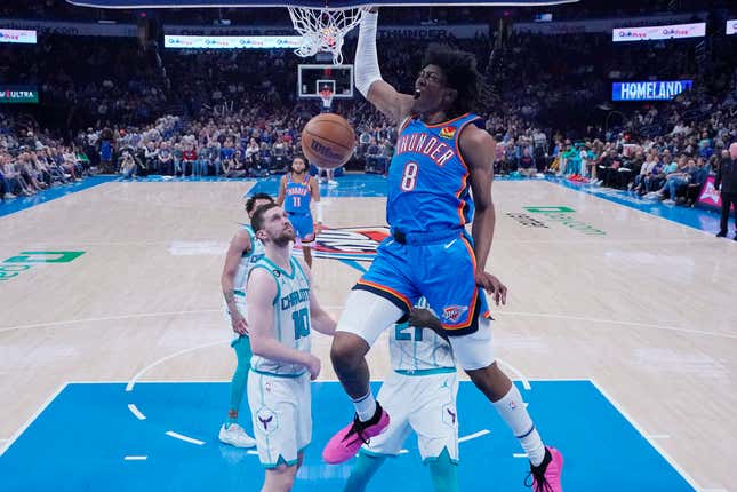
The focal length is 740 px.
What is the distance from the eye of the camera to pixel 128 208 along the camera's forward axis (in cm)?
1530

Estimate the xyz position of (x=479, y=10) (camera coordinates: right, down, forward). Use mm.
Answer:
(5128, -10865, 34094)

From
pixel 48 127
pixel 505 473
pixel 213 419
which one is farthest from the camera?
pixel 48 127

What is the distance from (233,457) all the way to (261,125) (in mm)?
23149

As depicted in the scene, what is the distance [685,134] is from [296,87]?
16.3 meters

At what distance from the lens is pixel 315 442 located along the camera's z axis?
14.3 feet

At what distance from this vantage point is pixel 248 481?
387 centimetres

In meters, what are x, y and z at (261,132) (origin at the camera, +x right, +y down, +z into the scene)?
(-3.69, -3.90, 25.30)

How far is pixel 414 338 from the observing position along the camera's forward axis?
125 inches

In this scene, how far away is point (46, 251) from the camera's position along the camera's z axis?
10594 millimetres

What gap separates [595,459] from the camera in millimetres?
4141

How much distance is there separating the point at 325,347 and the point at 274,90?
26643 millimetres

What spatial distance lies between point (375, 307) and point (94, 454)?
2.09 m

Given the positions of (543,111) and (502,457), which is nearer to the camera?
(502,457)

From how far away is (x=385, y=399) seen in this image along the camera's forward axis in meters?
3.29

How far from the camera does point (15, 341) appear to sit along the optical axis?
631cm

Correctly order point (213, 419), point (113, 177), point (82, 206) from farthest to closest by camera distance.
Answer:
1. point (113, 177)
2. point (82, 206)
3. point (213, 419)

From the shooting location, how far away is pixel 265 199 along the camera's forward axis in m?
4.51

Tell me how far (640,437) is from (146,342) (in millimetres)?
3985

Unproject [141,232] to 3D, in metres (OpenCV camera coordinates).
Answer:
(-3.78, -0.22, 12.25)

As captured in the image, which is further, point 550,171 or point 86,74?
point 86,74

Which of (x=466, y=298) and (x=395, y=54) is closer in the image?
(x=466, y=298)

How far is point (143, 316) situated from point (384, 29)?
28.8 m
